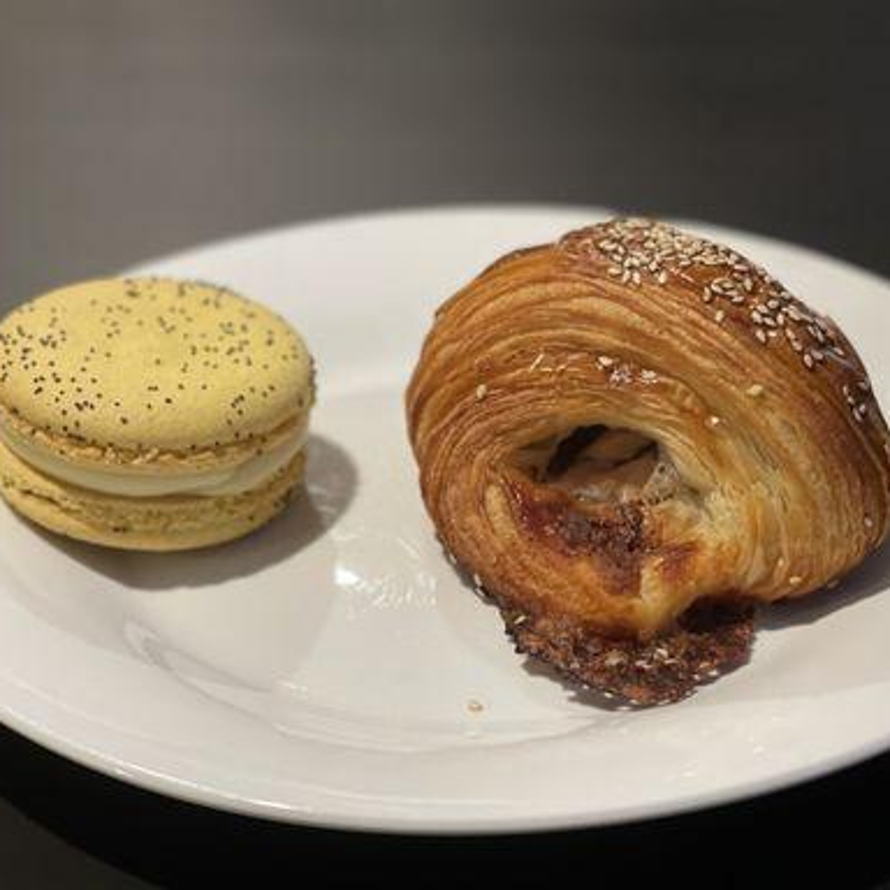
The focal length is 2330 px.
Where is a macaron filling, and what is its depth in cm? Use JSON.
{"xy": [161, 483], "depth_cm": 35.5}
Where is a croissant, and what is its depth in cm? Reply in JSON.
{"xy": [643, 450], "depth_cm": 36.1}
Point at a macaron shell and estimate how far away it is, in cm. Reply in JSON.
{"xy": [149, 367], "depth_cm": 35.8}
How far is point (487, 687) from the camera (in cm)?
34.3
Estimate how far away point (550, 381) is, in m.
0.345
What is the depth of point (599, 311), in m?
0.341
